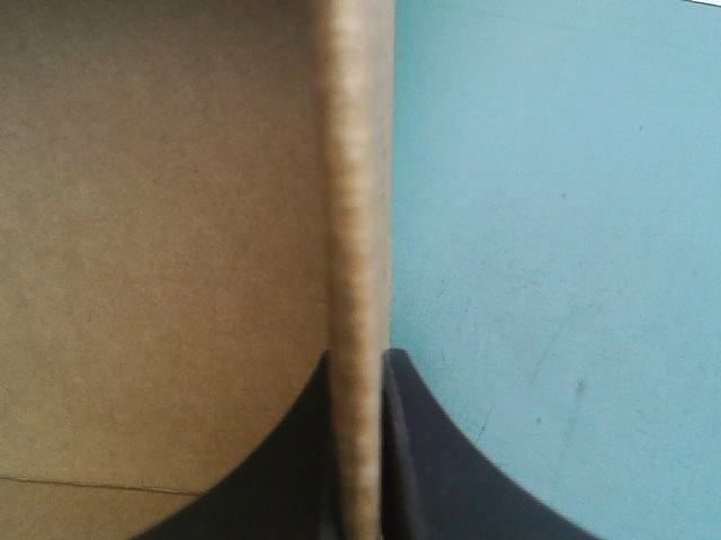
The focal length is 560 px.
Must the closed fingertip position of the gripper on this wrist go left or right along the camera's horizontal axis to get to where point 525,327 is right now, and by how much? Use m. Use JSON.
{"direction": "right", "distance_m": 0.120}

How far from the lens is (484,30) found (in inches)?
19.82

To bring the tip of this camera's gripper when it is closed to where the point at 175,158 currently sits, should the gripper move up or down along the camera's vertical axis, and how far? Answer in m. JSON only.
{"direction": "up", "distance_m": 0.060}

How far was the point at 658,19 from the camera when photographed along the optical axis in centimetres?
49.1

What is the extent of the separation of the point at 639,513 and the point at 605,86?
327mm

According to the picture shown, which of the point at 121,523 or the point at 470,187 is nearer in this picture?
the point at 121,523

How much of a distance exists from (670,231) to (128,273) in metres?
0.389

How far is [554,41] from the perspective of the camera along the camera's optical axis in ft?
1.616

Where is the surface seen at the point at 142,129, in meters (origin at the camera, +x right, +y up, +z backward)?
(-0.068, 0.036, -0.177)

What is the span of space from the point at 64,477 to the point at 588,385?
32.2 centimetres

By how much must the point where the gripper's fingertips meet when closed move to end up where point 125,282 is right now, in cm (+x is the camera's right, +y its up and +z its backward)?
(-8.1, 1.9, -6.9)

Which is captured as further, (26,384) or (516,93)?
(516,93)

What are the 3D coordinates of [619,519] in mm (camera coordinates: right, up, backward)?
(165, -175, -357)

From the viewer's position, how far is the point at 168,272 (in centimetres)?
18.9

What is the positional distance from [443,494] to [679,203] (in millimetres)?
435

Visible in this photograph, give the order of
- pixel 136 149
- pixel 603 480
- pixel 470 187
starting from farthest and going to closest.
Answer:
1. pixel 470 187
2. pixel 603 480
3. pixel 136 149

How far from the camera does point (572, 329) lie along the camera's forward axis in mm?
403

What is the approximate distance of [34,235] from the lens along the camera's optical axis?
0.189 meters

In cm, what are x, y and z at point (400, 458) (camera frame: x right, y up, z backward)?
(0.6, -3.2, -8.3)

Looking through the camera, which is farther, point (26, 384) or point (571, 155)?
point (571, 155)

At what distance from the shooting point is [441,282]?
0.423 metres

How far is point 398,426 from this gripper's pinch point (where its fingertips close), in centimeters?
3.5

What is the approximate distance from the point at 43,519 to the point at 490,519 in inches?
8.39

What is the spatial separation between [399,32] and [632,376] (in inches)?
13.63

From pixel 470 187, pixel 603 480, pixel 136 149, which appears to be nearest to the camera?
pixel 136 149

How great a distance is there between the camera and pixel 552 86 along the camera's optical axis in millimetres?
477

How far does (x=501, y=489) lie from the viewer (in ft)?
0.234
